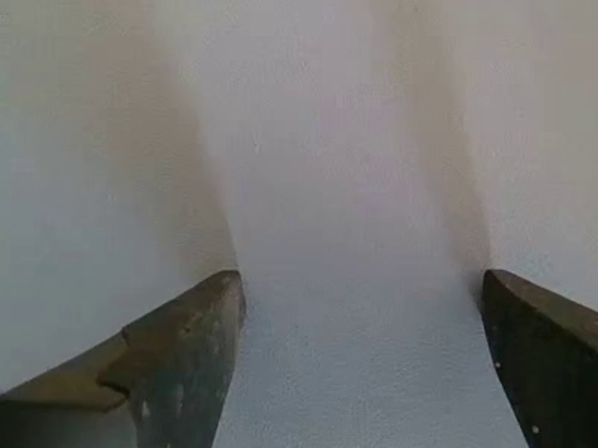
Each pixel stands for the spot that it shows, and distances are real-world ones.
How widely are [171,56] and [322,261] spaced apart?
2.23 inches

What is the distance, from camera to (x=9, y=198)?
111 millimetres

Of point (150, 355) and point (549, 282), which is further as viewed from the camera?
point (549, 282)

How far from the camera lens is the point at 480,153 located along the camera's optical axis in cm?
10.6

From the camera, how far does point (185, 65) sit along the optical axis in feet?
0.357

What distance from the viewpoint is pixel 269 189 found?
108 millimetres

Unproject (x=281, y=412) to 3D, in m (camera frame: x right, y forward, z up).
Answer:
(-0.004, 0.108, -0.042)

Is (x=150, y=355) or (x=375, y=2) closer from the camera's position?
(x=150, y=355)

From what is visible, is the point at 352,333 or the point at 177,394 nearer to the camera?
the point at 177,394

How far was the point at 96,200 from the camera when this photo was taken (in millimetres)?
110

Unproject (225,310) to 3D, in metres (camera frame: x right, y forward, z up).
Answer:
(-0.013, 0.089, -0.016)

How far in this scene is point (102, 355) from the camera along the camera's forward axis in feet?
0.218

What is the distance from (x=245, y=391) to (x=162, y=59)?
7.6 centimetres

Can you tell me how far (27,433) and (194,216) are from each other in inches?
2.80

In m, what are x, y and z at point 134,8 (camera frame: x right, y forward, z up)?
(-0.037, 0.109, 0.048)

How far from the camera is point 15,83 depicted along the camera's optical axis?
0.362 ft

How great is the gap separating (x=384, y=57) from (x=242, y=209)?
0.152 ft

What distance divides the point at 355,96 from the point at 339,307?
47 millimetres

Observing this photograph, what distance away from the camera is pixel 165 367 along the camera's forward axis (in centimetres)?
6.5

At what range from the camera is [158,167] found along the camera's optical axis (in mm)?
109
